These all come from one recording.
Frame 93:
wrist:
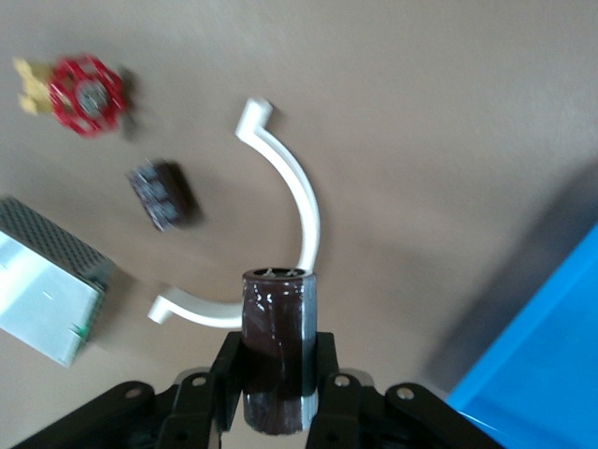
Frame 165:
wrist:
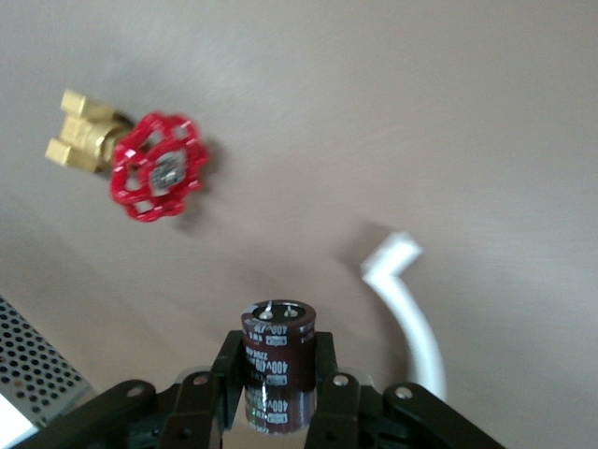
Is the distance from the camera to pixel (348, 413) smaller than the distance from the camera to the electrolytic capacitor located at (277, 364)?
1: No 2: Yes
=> 2
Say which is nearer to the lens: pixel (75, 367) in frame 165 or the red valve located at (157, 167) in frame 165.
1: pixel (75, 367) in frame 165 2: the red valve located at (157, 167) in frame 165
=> 2
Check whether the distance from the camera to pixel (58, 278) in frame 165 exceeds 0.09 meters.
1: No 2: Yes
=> 2
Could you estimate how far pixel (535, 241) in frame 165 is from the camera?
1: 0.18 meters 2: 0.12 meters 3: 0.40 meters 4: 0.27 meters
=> 1
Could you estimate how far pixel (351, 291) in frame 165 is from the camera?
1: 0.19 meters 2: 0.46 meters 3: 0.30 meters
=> 1
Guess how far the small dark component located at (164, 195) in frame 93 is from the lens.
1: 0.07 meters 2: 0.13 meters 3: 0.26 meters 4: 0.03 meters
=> 3
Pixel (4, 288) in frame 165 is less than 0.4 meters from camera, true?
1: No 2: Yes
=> 2
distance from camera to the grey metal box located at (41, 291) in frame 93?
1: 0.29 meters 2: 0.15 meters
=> 1
